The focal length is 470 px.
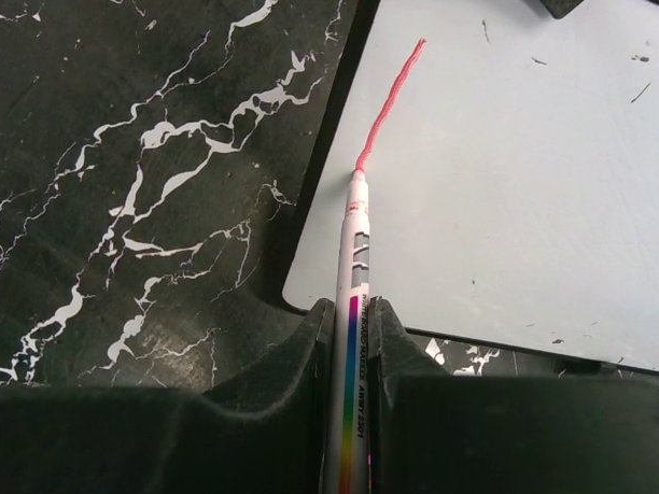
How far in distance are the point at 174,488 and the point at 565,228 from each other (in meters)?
0.210

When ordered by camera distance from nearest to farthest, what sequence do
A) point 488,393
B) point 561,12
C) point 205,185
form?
point 488,393 → point 561,12 → point 205,185

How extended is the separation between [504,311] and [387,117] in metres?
0.150

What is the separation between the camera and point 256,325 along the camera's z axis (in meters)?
0.290

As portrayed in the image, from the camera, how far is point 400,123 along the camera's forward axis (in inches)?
6.74

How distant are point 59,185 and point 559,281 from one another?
0.911 feet

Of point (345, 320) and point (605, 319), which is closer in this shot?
point (345, 320)

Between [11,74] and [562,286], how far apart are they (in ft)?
1.046

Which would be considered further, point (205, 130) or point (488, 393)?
point (205, 130)

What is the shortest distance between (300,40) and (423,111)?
0.162 metres

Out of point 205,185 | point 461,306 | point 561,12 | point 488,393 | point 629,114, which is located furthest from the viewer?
point 205,185

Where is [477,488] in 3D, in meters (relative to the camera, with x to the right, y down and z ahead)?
(0.009, 0.015, 0.028)

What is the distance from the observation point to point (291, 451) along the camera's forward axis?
0.065 metres

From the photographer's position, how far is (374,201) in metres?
0.202

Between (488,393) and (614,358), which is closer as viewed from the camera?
(488,393)

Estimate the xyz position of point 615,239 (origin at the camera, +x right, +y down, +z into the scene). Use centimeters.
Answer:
(13.7, -0.4, 21.0)

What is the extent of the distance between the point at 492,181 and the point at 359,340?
10.1 cm

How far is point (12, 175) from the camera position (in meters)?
0.268

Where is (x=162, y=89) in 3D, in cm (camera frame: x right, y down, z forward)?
(-9.6, -9.1, 28.2)

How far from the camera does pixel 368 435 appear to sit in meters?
0.106

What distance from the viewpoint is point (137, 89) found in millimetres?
280

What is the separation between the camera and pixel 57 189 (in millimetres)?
271

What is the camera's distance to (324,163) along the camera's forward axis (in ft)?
0.616
